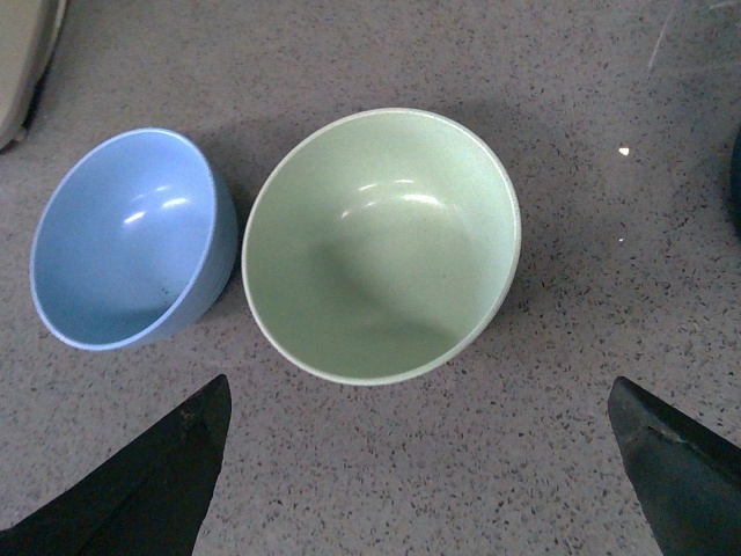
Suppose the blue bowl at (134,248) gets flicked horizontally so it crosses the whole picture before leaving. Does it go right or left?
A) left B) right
B

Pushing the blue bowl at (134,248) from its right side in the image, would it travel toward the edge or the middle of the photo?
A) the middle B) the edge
B

